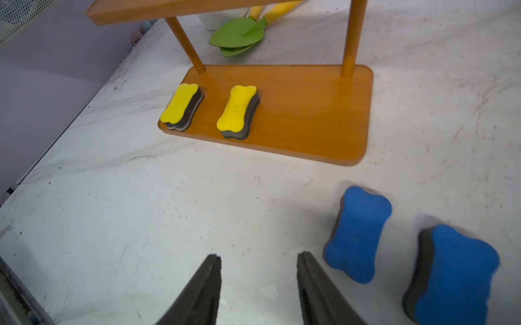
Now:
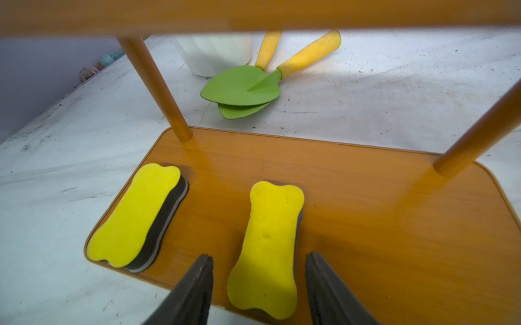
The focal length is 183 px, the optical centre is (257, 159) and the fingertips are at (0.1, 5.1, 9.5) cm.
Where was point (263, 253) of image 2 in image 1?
[232, 112]
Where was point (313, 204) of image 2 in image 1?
[266, 97]
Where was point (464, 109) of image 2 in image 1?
[390, 33]
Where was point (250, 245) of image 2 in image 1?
[227, 110]
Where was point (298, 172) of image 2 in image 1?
[262, 84]
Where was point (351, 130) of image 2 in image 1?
[304, 57]
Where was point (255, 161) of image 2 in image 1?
[240, 80]
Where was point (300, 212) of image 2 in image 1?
[253, 96]
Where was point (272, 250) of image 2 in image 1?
[236, 111]
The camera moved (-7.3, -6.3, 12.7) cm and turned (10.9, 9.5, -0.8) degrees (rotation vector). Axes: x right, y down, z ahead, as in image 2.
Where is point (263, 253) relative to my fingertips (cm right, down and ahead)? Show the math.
Same point in image 1: (232, 112)
Lens distortion: small, but non-square pixels can throw off triangulation
Depth ≈ 10.5 cm
Right of the camera ≈ 0.3 cm
Down from the camera ≈ 5.1 cm
From the fingertips = (right, down, depth) − fingertips = (0.3, 5.1, 10.5) − (0.1, 5.1, 9.5) = (0.2, 0.0, 1.0) cm
Is that point where the fingertips would close? maybe
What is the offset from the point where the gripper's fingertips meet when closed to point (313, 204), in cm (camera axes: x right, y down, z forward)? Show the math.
Same point in image 1: (266, 97)
Lens distortion: small
Without the rotation = (266, 97) rotated by (-10.9, -9.5, 0.8) degrees = (236, 134)
Disparity in x = 236 − 313 = -77 px
Pixels from centre = 236 − 257 = -21 px
Depth = (focal length × move right − pixels from centre × move ahead) ÷ disparity = (183 × (-7.3) − (-21) × 12.7) ÷ (-77) = (-1335.9 − (-266.7)) ÷ (-77) = -1069.2 ÷ (-77) = 13.9 cm
Right of the camera ≈ 4.2 cm
Down from the camera ≈ 3.2 cm
From the fingertips = (right, down, depth) − fingertips = (4.2, 3.2, 13.9) − (0.1, 5.1, 9.5) = (4.1, -1.9, 4.4) cm
Is that point where the fingertips would close? no
